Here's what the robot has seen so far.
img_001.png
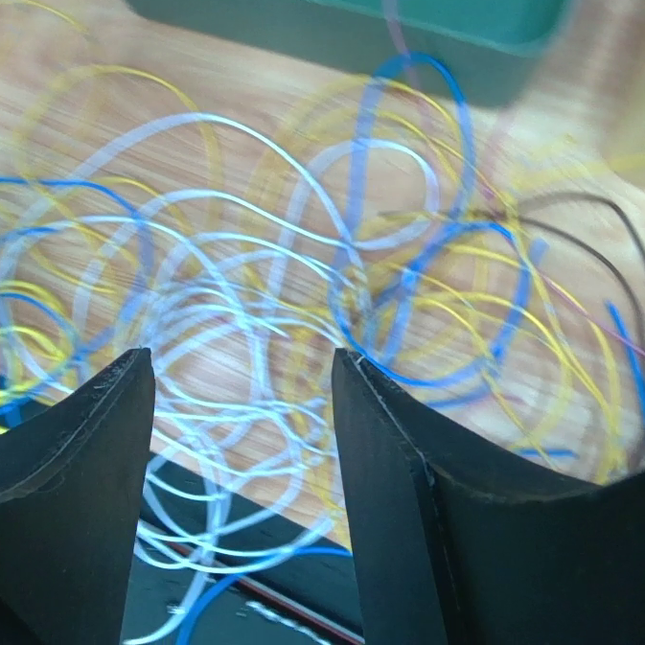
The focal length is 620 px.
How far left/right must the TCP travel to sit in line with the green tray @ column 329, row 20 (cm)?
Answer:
right 3.5cm
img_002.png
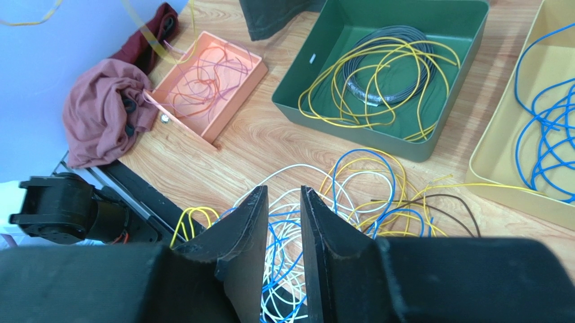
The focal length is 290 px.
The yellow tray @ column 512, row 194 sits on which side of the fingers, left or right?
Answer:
right
